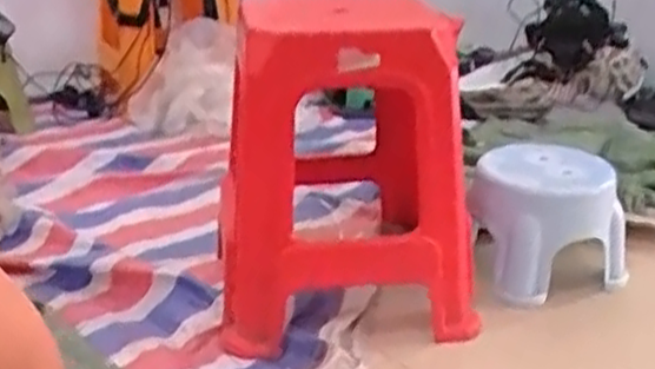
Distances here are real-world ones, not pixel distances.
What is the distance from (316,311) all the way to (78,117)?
88.6cm

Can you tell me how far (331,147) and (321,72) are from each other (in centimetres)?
67.5

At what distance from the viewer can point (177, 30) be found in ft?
6.193

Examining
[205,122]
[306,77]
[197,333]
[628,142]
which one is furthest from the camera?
[205,122]

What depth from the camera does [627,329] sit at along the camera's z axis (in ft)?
3.649

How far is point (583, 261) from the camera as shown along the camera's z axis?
1.529 metres

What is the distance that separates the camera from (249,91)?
119.1 centimetres

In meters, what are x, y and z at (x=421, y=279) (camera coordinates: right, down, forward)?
(0.134, 0.137, 1.255)

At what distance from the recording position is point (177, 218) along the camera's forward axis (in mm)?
1575

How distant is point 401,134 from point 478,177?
0.217 metres

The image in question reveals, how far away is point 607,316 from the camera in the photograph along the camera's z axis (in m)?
1.194

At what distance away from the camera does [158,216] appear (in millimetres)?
1610

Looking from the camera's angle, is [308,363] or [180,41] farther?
[180,41]

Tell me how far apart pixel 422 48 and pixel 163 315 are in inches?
22.20

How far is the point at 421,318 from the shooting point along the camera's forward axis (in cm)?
126.8

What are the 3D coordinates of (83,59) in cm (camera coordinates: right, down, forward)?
(-54.5, -27.9, 197.0)

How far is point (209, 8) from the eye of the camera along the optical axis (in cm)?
185.5

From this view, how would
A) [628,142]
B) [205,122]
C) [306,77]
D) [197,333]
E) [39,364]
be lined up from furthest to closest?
[205,122], [628,142], [197,333], [306,77], [39,364]

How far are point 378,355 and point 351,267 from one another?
13.7cm

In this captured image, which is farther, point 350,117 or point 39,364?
point 350,117

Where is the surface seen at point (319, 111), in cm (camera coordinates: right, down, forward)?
(-1.7, -15.9, 191.3)

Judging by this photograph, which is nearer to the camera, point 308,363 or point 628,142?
point 308,363

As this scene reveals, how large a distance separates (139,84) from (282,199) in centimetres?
82.5
